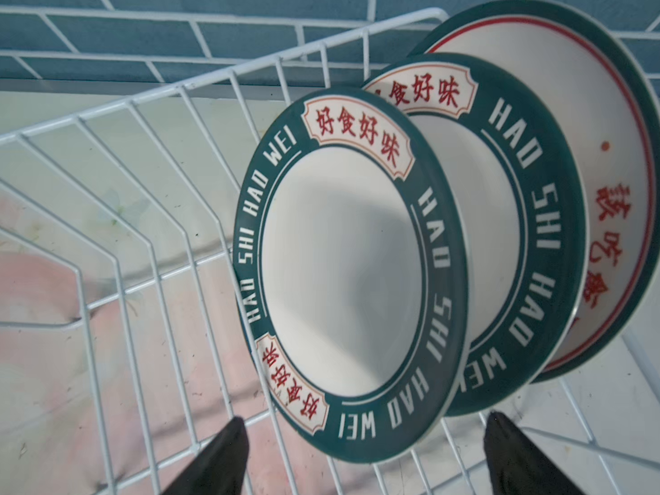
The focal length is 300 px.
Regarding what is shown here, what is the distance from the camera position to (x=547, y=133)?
114 mm

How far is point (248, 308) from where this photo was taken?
0.749 ft

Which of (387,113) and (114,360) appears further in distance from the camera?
(114,360)

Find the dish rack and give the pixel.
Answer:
(111,129)

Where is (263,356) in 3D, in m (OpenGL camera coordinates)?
(-0.045, -0.071, -0.217)

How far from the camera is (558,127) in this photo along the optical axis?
0.109m

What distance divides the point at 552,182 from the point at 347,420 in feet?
0.477

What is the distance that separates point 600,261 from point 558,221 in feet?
0.076

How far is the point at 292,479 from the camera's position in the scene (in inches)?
7.76

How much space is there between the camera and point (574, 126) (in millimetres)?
115

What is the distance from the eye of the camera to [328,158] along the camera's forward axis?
16.8cm

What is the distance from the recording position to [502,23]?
0.427 feet

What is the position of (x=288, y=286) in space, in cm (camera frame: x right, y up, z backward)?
(-2.6, -2.5, -20.5)

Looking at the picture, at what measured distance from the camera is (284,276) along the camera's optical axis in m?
0.208

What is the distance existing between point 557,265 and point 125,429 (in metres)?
0.286

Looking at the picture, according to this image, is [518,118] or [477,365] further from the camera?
[477,365]

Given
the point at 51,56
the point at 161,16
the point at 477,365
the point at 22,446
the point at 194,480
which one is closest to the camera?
the point at 194,480

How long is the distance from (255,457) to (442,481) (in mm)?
132
